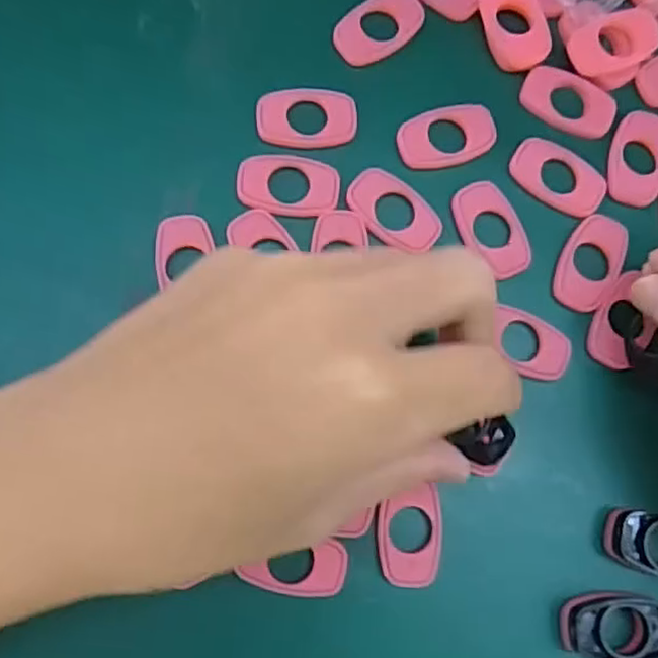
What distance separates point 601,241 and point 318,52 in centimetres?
11.3

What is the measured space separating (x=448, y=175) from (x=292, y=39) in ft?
0.23

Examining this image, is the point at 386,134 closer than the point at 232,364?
No

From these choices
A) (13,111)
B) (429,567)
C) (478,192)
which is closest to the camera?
(429,567)

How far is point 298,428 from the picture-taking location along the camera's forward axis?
0.421ft

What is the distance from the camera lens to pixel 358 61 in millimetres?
226

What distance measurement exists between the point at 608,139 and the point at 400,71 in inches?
2.92

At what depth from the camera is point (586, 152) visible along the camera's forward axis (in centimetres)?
22.8

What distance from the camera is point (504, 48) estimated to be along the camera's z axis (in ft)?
0.75

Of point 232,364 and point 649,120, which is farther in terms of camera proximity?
point 649,120

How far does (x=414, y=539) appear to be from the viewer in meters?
0.20

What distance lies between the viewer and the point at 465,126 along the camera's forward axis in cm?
22.4

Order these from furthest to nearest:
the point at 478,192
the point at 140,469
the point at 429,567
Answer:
the point at 478,192
the point at 429,567
the point at 140,469

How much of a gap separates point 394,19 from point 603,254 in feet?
0.34

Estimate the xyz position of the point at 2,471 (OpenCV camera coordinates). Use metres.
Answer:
(-0.066, 0.029, 0.138)

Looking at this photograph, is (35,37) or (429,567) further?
(35,37)

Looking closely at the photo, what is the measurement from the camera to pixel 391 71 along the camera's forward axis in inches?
9.01

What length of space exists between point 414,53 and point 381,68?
1.3 centimetres

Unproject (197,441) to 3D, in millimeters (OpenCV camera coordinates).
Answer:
(-26, 22, 135)

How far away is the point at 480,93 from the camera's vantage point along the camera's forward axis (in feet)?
0.76

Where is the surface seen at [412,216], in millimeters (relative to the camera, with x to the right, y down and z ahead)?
(27, -36, 218)

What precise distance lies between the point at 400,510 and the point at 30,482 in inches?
4.18

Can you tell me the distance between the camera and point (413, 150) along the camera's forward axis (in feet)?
0.73
